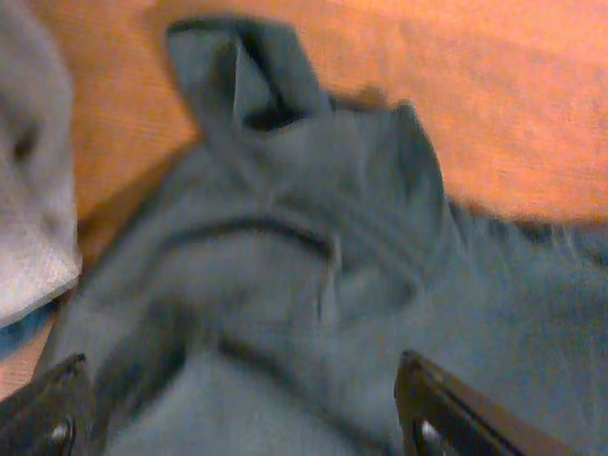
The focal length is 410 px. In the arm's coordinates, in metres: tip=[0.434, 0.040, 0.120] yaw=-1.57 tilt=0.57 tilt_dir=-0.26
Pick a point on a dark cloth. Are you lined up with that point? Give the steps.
Dark cloth: pixel (347, 279)
Going straight down, the gripper lands at: (206, 311)
Offset right in the picture ≈ 0.082 m
Offset up in the picture ≈ 0.018 m
Picture right, in the arm's axes = (cos(yaw), sin(yaw)) = (cos(-1.57), sin(-1.57)) = (0.001, -1.000)
Picture up, in the arm's axes = (-sin(yaw), cos(yaw)) = (1.000, 0.001)
Move = offset right × picture right + offset up × picture up = 0.082 × (0.001, -1.000) + 0.018 × (1.000, 0.001) = (0.018, -0.082) m
Goal = tip + move = (0.434, 0.040) + (0.018, -0.082) = (0.452, -0.042) m
Length of the move = √(0.018² + (-0.082)²) = 0.084 m
Lined up (within 0.02 m)? 0.084 ≥ 0.02, so no
